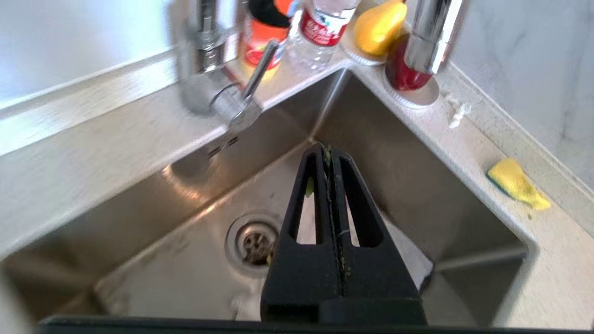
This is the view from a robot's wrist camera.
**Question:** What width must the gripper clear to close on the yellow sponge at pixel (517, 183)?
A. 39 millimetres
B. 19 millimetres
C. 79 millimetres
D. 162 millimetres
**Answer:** A.

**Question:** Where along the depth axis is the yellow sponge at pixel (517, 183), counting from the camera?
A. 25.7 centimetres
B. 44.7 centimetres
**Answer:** B.

